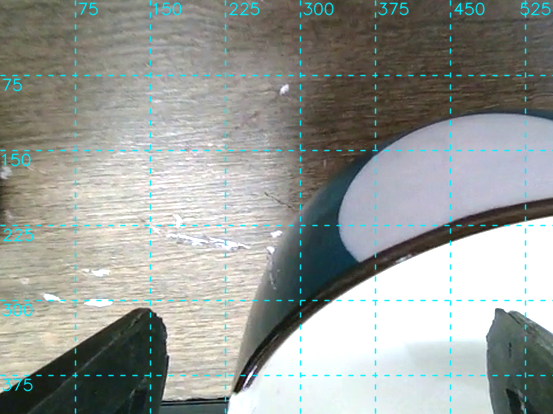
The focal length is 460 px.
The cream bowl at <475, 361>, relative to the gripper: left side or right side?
Right
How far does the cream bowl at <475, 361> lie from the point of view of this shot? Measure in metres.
Roughly 0.141 m
